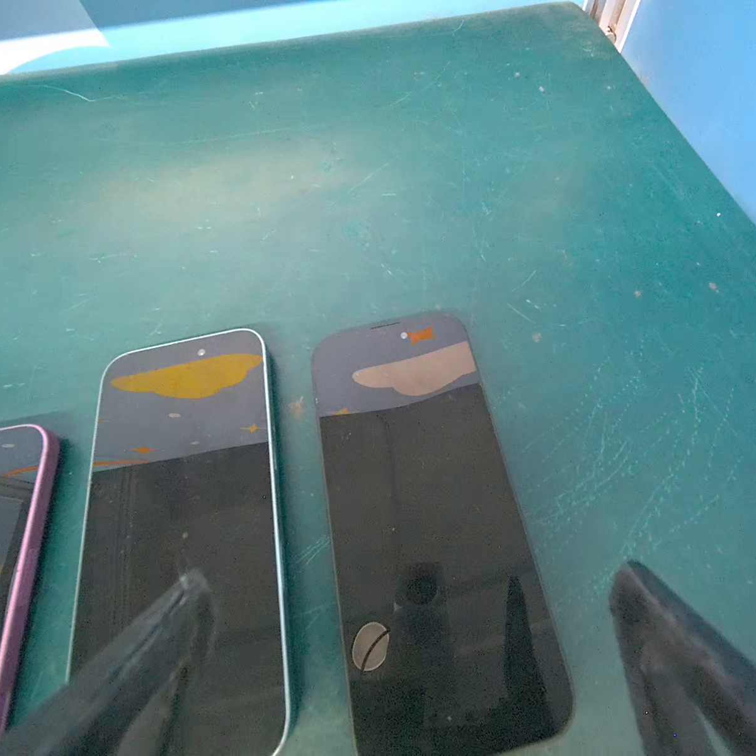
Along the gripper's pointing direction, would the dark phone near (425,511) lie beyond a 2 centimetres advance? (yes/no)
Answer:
yes
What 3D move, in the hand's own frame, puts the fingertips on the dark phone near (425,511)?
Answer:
right: 1.0 centimetres, down: 3.8 centimetres, forward: 5.7 centimetres
